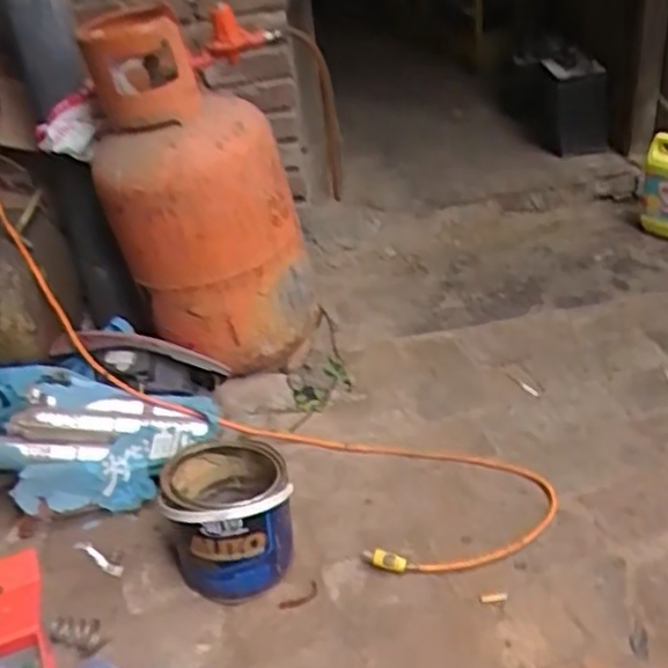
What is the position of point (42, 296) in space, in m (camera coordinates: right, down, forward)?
(-0.471, -0.060, 1.259)

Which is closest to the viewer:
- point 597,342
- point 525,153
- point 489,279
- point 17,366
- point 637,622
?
point 637,622

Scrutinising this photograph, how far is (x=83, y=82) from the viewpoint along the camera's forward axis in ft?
4.009

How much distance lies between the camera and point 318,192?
5.883 ft

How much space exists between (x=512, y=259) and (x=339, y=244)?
398mm

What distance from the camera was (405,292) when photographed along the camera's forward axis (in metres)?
1.664

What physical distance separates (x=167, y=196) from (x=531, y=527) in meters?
0.725

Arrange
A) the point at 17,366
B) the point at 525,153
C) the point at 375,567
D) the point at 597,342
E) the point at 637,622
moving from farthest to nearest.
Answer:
the point at 525,153
the point at 597,342
the point at 17,366
the point at 375,567
the point at 637,622

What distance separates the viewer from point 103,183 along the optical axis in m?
1.209

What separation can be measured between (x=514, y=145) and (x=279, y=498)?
138.0cm

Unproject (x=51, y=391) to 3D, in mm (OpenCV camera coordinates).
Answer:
(-441, 91, 1217)

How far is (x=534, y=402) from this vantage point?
1.328 metres

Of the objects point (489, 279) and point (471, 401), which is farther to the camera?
point (489, 279)

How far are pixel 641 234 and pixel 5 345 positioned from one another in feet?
4.307

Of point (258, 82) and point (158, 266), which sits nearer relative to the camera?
point (158, 266)

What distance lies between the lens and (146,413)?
1.228 m

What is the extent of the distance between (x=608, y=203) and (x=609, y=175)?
6.6 centimetres

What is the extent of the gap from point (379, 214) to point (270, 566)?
40.38 inches

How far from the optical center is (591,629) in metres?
0.929

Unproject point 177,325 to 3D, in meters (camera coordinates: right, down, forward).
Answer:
(-0.270, -0.014, 1.345)

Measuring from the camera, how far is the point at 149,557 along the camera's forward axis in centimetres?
110.5

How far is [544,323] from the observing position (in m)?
1.519

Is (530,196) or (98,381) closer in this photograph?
(98,381)
